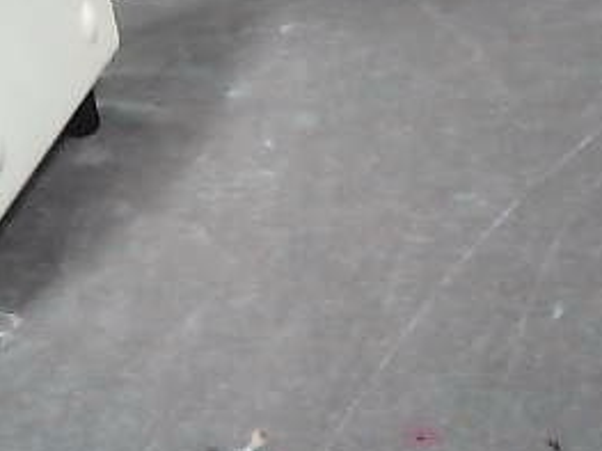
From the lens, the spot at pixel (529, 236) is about 15.1 inches away.
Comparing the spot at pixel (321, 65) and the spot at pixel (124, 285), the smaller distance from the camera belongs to the spot at pixel (124, 285).
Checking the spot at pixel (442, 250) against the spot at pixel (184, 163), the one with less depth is the spot at pixel (442, 250).
